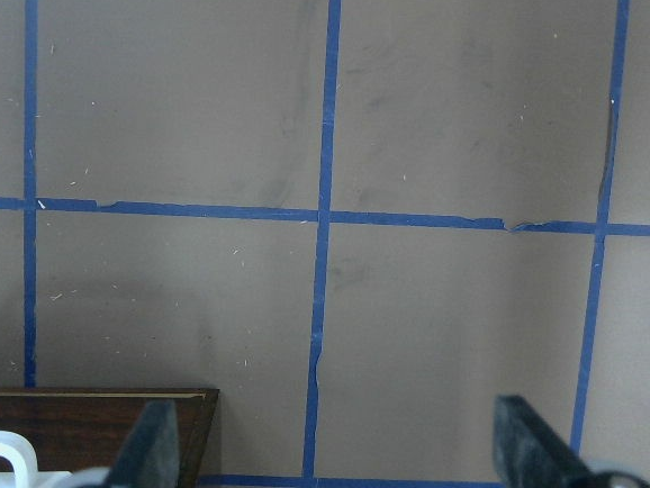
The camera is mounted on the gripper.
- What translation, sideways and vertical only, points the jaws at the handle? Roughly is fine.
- Left: 16 centimetres, then down: 8 centimetres.
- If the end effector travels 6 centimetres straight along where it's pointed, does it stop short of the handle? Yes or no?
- Yes.
